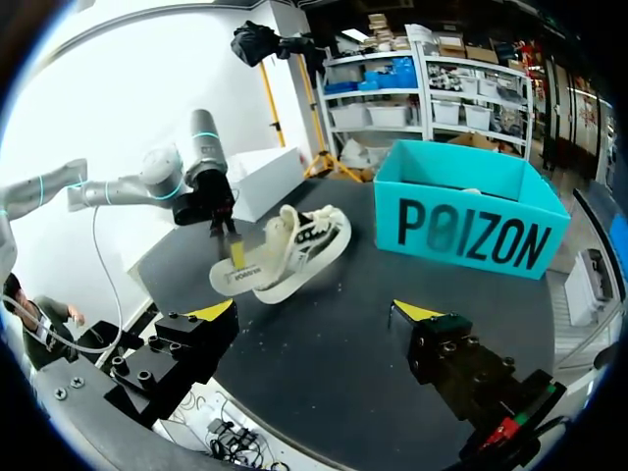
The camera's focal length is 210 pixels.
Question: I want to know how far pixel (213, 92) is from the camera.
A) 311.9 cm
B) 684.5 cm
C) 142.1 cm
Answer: C) 142.1 cm

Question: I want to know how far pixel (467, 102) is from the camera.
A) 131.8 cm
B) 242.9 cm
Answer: A) 131.8 cm

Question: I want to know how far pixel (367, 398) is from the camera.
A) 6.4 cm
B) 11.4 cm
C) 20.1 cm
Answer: C) 20.1 cm

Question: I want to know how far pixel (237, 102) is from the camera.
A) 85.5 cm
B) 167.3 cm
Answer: B) 167.3 cm

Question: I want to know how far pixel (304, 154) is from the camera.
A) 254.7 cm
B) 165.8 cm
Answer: A) 254.7 cm

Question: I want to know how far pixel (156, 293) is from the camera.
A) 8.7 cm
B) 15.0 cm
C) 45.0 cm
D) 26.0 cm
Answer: C) 45.0 cm

